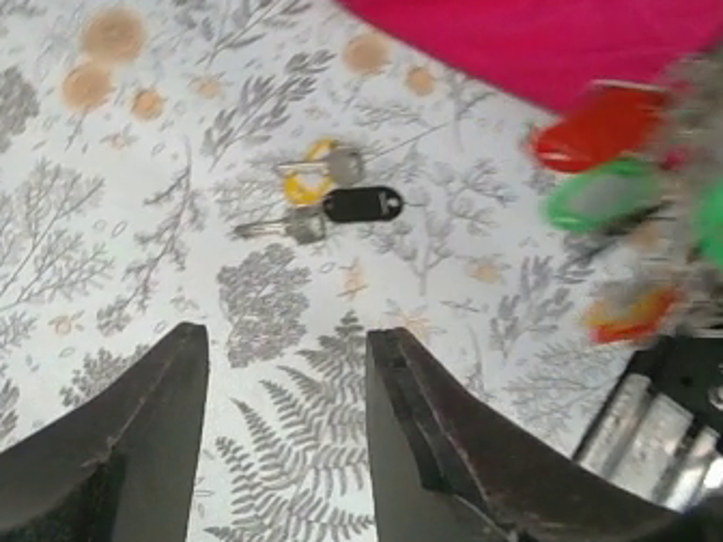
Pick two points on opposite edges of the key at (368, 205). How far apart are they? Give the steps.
True size: about 5.0 cm
Edges: (319, 205), (403, 205)
Size in the image = 403 - 319 = 84 px
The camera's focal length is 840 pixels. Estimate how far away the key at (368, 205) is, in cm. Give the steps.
Distance = focal length * true size / size in the image = 840 * 5.0 / 84 = 50.0 cm
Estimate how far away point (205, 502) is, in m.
0.425
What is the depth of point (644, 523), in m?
0.067
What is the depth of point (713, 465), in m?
0.460
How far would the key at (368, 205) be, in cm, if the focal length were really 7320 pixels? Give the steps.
Distance = focal length * true size / size in the image = 7320 * 5.0 / 84 = 435.7 cm
